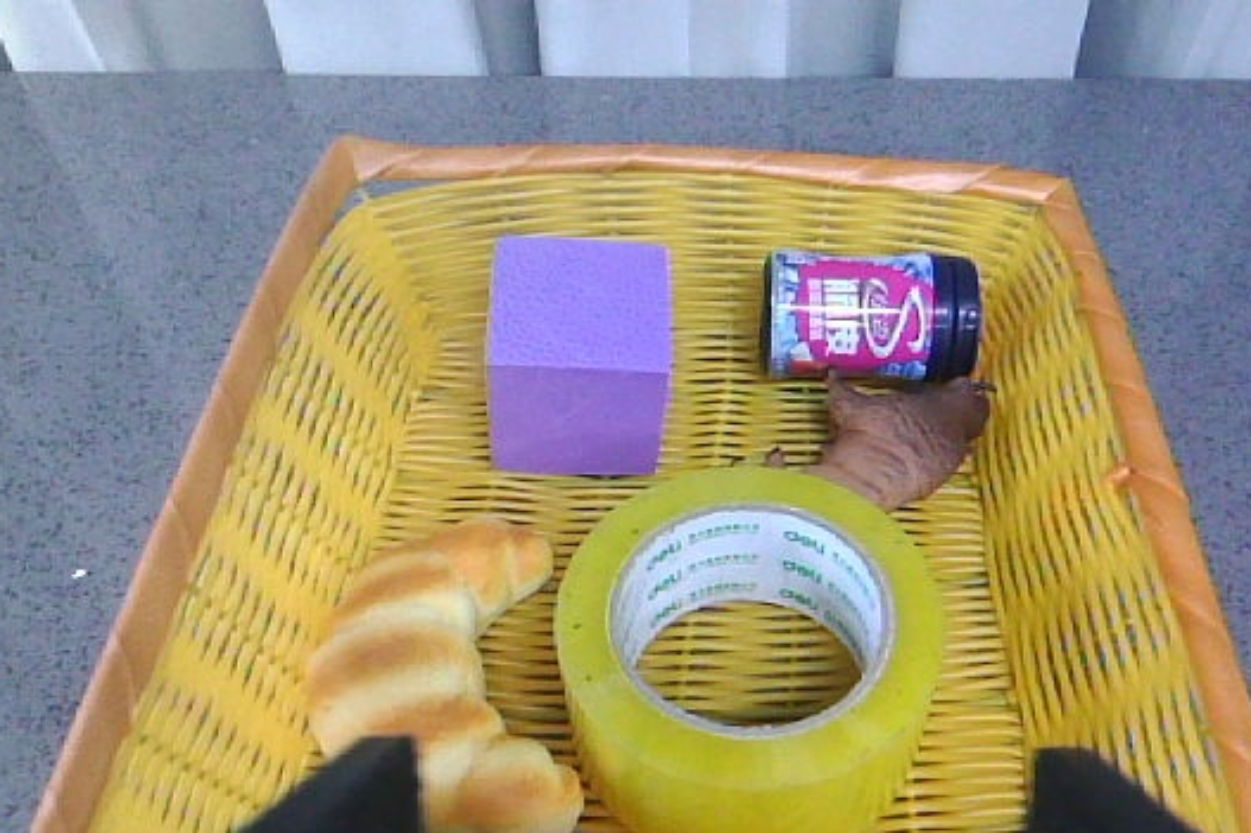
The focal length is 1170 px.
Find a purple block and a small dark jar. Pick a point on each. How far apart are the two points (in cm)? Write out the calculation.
Purple block: pixel (580, 357), depth ≈ 38.1 cm
Small dark jar: pixel (874, 316), depth ≈ 43.0 cm
Gap in the image plane ≈ 10.5 cm
Depth gap = 43.0 − 38.1 = 4.9 cm
Straight-line distance = √(gap in the image plane² + depth gap²) = √(10.5² + 4.9²) = 11.6 cm
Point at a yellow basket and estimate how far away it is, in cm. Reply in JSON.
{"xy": [214, 454], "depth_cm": 34.2}
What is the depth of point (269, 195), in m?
0.530
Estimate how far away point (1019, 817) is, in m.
0.350
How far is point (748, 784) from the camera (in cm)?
29.8
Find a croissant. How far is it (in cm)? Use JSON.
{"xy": [428, 677], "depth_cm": 32.8}
